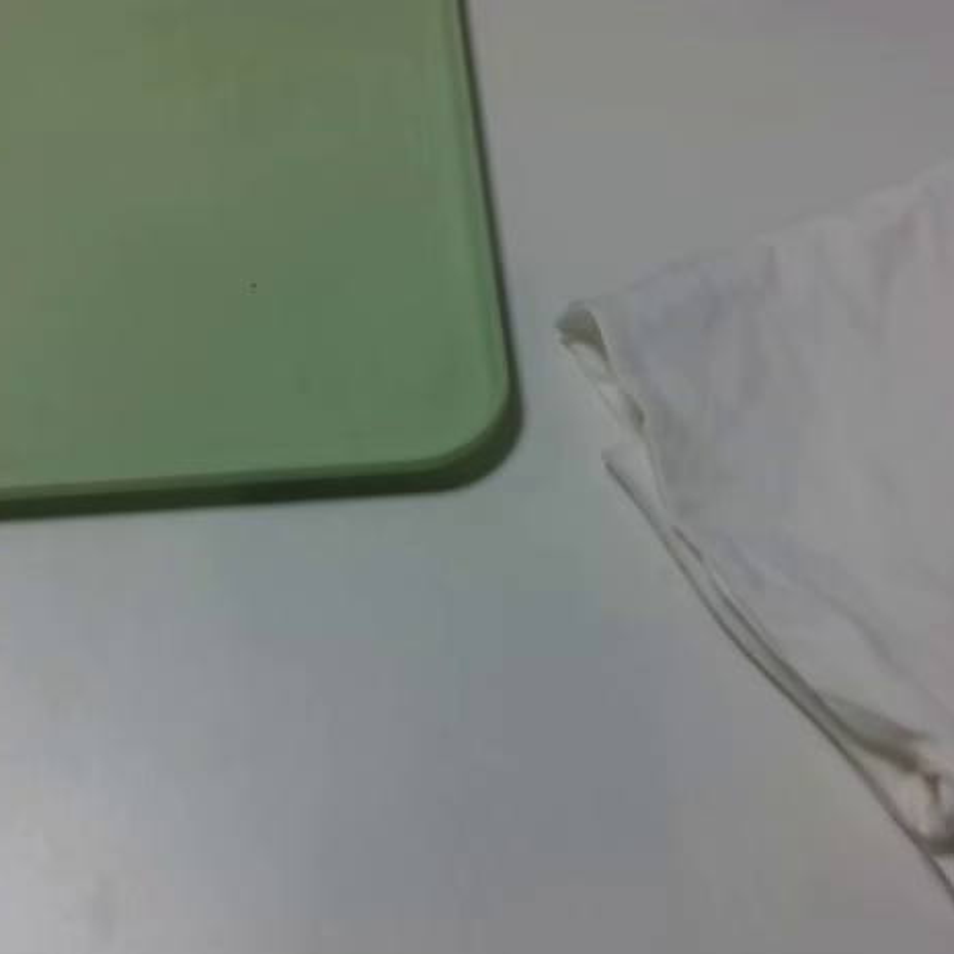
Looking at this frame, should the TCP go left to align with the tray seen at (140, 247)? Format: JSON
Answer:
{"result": true}
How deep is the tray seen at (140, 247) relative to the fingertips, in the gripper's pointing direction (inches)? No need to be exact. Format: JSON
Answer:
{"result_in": 14}
